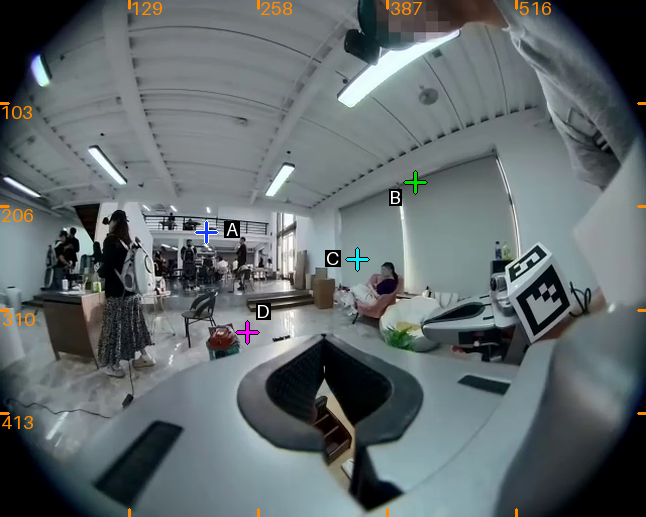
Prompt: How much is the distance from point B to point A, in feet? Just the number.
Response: 22.3

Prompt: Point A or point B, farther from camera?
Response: point A

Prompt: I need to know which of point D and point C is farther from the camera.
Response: point C

